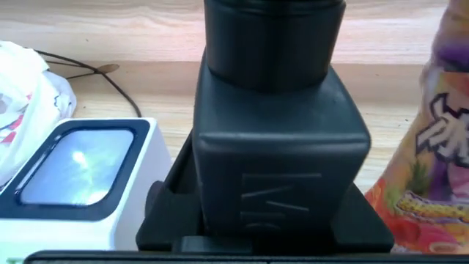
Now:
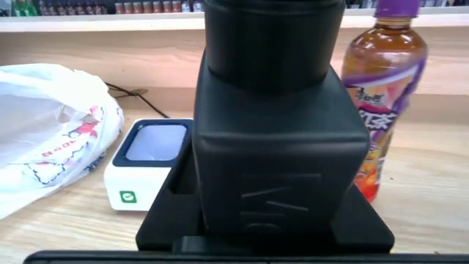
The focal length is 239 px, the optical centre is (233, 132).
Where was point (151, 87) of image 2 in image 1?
[123, 62]
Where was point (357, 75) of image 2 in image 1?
out of view
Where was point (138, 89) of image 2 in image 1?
[107, 64]
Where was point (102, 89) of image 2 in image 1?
[38, 67]
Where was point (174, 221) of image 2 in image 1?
on the gripper
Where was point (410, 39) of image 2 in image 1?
out of view
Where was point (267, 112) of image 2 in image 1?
on the gripper
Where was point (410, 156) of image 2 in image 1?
out of view
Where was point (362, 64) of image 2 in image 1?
out of view
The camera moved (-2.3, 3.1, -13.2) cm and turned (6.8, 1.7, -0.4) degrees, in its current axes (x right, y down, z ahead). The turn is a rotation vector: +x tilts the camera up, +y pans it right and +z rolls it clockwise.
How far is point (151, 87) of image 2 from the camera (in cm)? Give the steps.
In image 1: (123, 62)
Lens distortion: small
Without the rotation = (123, 62) rotated by (-6.8, -1.7, 0.4) degrees = (118, 90)
Disparity in x = 118 - 151 = -33 px
Pixels from centre = 118 - 233 = -115 px
Depth = (focal length × move right - pixels from centre × move ahead) / disparity = (239 × (-2.3) - (-115) × (-13.2)) / (-33) = (-549.7 - 1518) / (-33) = -2067.7 / (-33) = 62.7 cm
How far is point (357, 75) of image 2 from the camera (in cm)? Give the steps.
In image 1: out of view, so can't triangulate
Depth by eye ≈ 20.4 cm
